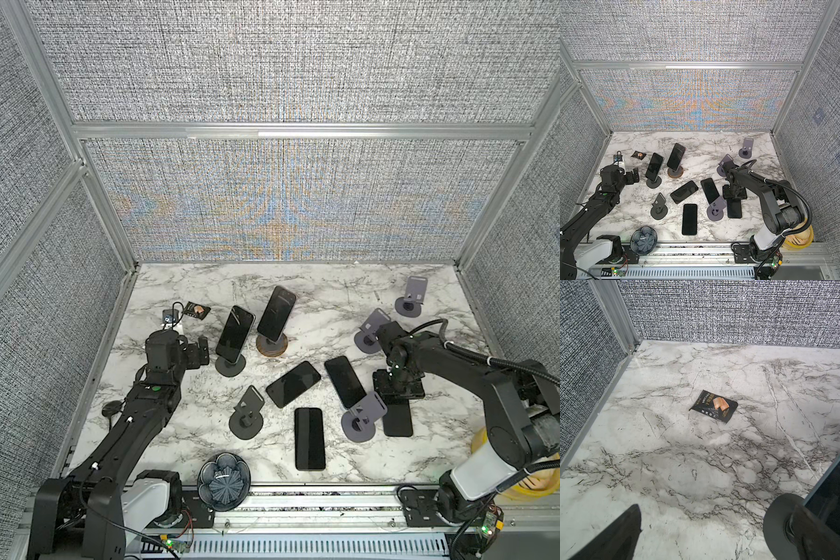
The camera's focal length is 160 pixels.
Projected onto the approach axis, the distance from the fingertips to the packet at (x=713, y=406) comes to 0.20 meters.
